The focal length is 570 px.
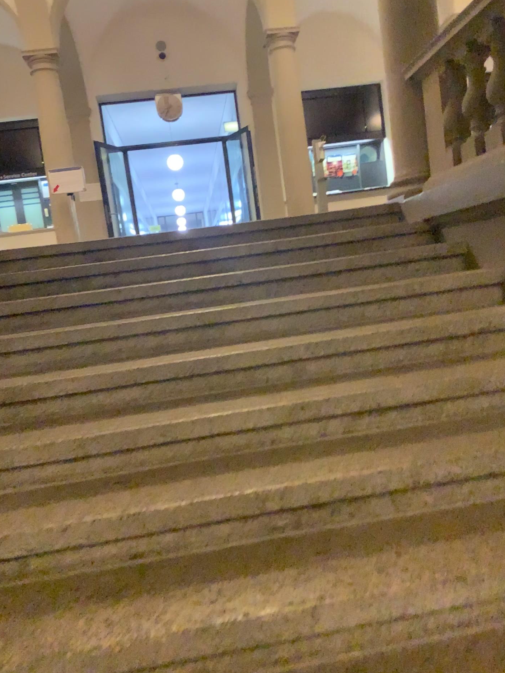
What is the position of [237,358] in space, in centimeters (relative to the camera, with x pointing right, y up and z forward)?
(-6, -9, 229)

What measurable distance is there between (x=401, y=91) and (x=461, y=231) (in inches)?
60.3

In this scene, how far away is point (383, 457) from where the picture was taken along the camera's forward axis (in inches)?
66.8

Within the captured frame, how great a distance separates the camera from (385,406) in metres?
2.01

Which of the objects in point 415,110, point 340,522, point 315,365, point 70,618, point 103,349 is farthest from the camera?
point 415,110

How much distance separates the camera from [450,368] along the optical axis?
211 centimetres

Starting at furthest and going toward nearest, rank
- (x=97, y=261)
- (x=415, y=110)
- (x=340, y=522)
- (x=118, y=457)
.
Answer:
(x=415, y=110)
(x=97, y=261)
(x=118, y=457)
(x=340, y=522)

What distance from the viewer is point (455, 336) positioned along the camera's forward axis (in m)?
2.27

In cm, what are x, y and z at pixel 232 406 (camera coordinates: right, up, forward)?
(-7, -24, 198)

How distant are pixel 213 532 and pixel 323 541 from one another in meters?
0.31

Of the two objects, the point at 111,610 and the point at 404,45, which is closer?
the point at 111,610

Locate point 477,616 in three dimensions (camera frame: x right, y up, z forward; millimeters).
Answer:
(532, -662, 1365)

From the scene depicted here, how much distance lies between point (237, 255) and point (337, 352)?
111 cm

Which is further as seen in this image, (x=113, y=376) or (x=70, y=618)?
(x=113, y=376)

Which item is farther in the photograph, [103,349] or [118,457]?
[103,349]

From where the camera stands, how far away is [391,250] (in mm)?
3041

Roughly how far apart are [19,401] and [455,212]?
2.26 meters

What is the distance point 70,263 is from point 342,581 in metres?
2.46

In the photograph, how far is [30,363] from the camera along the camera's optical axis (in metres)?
2.36

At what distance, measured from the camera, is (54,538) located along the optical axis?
5.14ft

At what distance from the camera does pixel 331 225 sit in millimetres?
3382

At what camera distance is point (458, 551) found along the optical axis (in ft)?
4.67

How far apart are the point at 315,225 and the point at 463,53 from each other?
4.21ft
